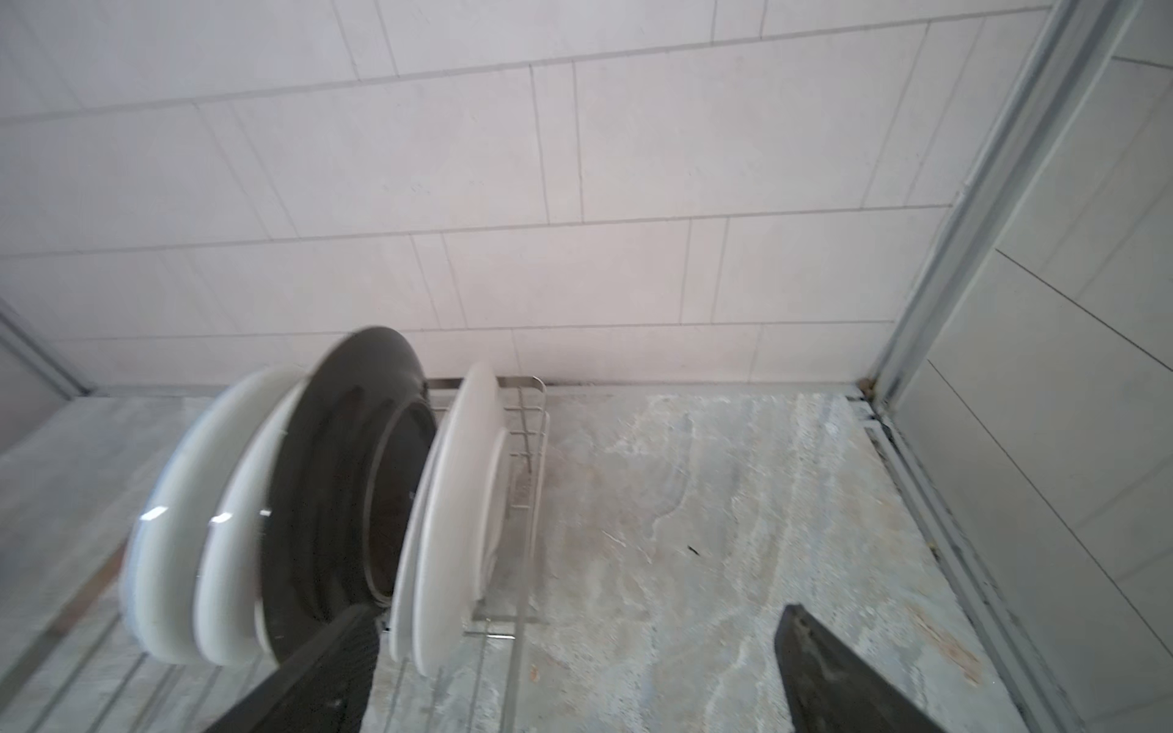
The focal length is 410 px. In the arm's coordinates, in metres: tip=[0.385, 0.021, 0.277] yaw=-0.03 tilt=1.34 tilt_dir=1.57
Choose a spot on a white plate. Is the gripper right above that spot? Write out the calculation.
White plate: at (457, 507)
Spot straight below the gripper: below the image
Offset right in the image ≈ -0.063 m
Offset up in the image ≈ 0.093 m
Image right, in the arm's axes = (cos(yaw), sin(yaw)) = (cos(-0.03), sin(-0.03)) = (1.000, -0.030)
Image up, in the arm's axes = (-sin(yaw), cos(yaw)) = (0.030, 1.000)
Move = offset right * image right + offset up * image up = -0.063 * (1.000, -0.030) + 0.093 * (0.030, 1.000) = (-0.060, 0.095) m
Goal = tip + move = (0.385, 0.021) + (-0.060, 0.095) = (0.325, 0.116) m
Distance to move = sqrt((-0.060)^2 + 0.095^2) = 0.112 m
Lined up (within 0.02 m)? 0.112 >= 0.02, so no
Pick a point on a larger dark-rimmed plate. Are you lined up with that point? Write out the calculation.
Larger dark-rimmed plate: at (343, 483)
Spot straight below the gripper: below the image
Offset right in the image ≈ -0.125 m
Offset up in the image ≈ 0.104 m
Image right, in the arm's axes = (cos(yaw), sin(yaw)) = (cos(-0.03), sin(-0.03)) = (1.000, -0.030)
Image up, in the arm's axes = (-sin(yaw), cos(yaw)) = (0.030, 1.000)
Move = offset right * image right + offset up * image up = -0.125 * (1.000, -0.030) + 0.104 * (0.030, 1.000) = (-0.122, 0.108) m
Goal = tip + move = (0.385, 0.021) + (-0.122, 0.108) = (0.263, 0.129) m
Distance to move = sqrt((-0.122)^2 + 0.108^2) = 0.163 m
Lined up (within 0.02 m)? 0.163 >= 0.02, so no
